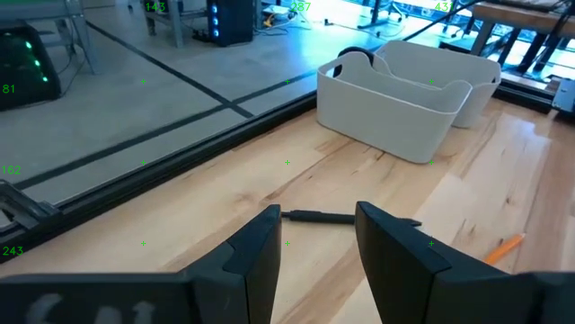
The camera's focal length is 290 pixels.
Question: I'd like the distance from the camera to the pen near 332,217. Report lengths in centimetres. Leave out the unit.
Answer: 29.8

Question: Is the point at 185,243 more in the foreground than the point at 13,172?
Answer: yes

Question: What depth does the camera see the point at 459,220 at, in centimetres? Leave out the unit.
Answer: 31.4

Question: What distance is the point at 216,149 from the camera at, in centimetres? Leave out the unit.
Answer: 37.0

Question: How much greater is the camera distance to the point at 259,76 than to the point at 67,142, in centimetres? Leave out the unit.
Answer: 88.1

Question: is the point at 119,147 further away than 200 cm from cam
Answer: no

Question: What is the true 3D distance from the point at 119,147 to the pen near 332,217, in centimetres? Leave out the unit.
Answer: 172.8

